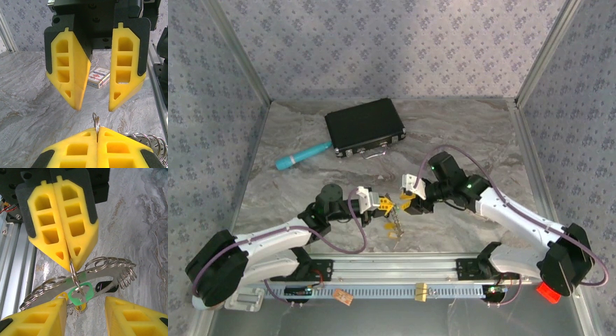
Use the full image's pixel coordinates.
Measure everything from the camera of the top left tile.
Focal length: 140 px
Input: Would the small card pack at (98,77) remain out ahead of the end effector after it moves 6 inches forward?
a. Yes b. No
Output: a. Yes
